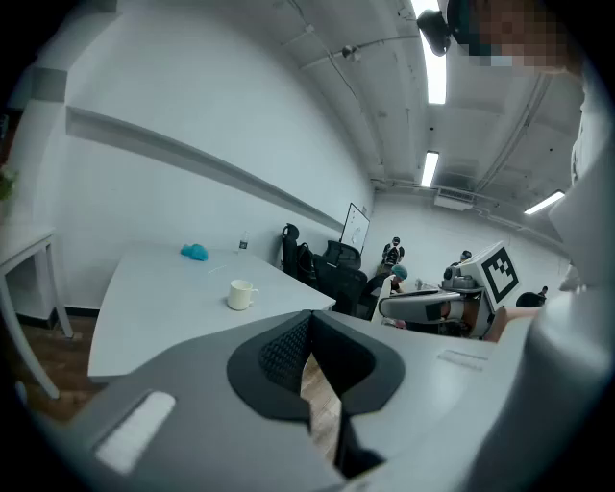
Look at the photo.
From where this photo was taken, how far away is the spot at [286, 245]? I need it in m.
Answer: 1.675 metres
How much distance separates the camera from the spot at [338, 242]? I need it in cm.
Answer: 107.6 centimetres
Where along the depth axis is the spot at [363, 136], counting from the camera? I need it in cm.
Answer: 235.3 centimetres
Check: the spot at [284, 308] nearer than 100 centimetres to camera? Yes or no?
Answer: yes
